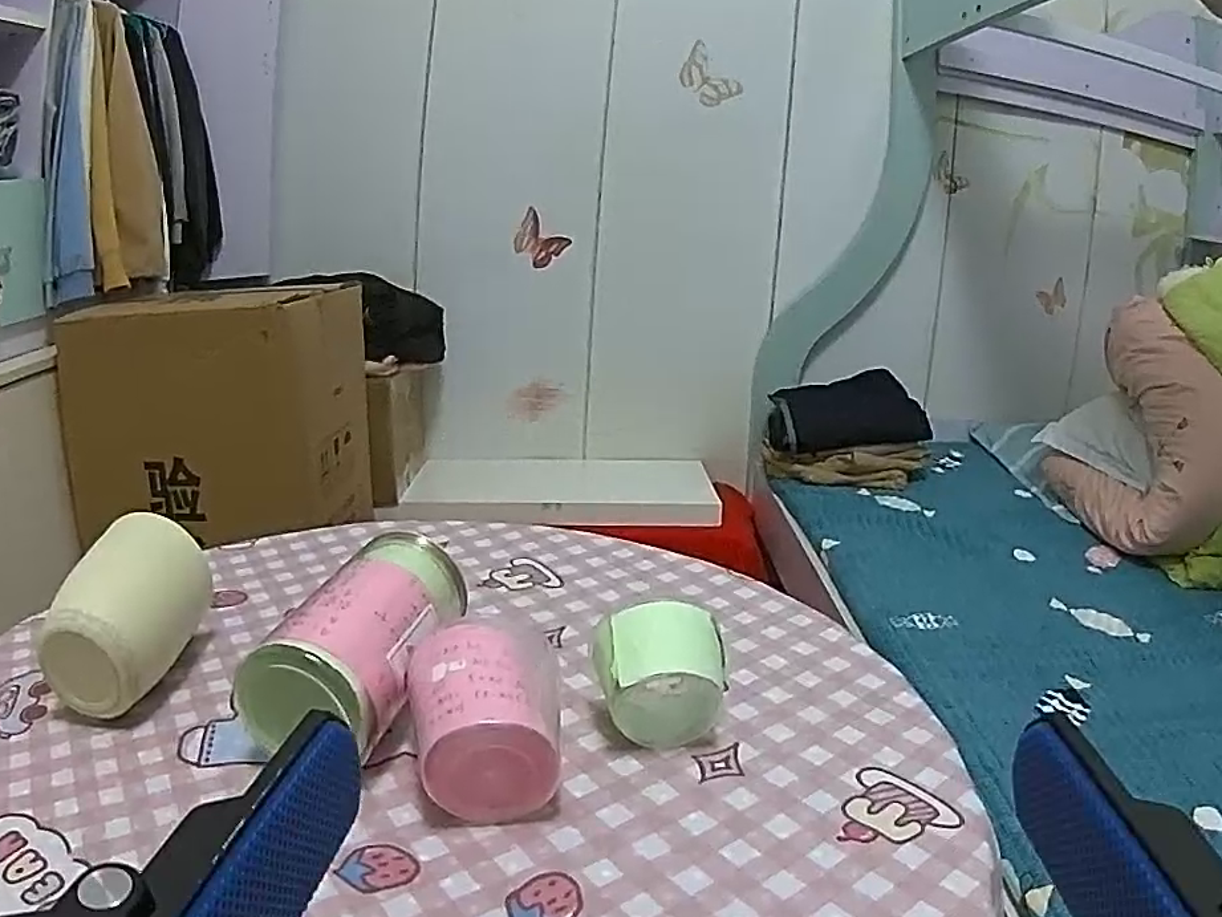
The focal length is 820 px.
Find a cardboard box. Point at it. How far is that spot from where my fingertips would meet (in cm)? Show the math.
Where the fingertips would meet: at (686, 718), depth ~ 12.9 cm
Cardboard box: at (404, 397), depth ~ 153.3 cm
Ahead = object depth - fingertip depth = 153.3 - 12.9 = 140.4 cm
Right of the fingertips ~ -53.9 cm
Down from the fingertips ~ -22.2 cm
Distance = sqrt(ahead**2 + right**2 + down**2) = sqrt(140.4**2 + (-53.9)**2 + (-22.2)**2) = 152.0 cm
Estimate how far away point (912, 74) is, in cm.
160.4
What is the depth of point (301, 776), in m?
0.09
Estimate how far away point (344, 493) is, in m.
1.25
